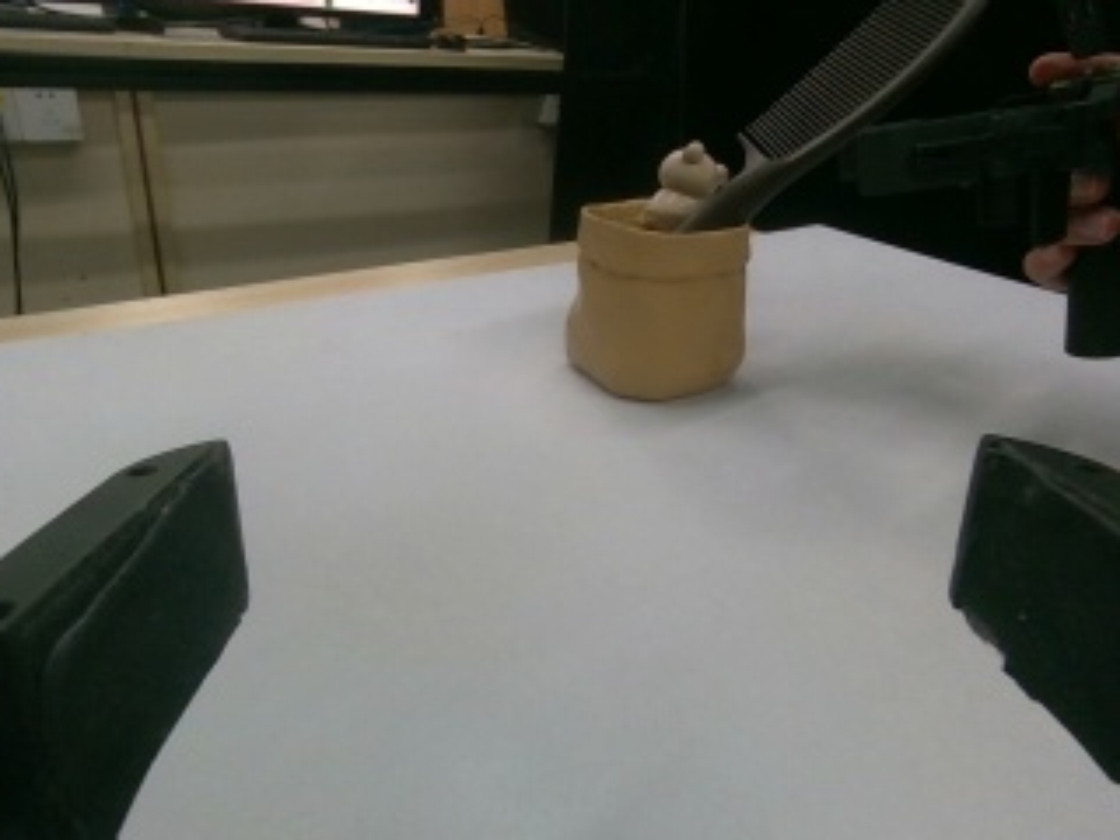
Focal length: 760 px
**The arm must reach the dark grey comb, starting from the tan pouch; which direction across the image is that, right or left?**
Right.

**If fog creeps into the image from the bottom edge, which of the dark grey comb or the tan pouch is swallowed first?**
The tan pouch.

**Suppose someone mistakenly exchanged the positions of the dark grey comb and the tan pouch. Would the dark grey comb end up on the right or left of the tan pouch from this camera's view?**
Left.

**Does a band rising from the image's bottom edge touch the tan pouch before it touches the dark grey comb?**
Yes.

